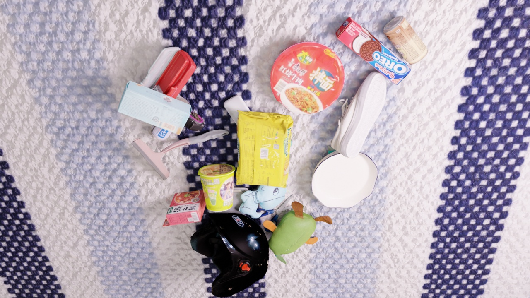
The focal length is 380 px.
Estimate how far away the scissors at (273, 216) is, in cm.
125.9
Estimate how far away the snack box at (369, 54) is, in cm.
97.1
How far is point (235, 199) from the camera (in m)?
1.207
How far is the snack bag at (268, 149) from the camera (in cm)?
108.7
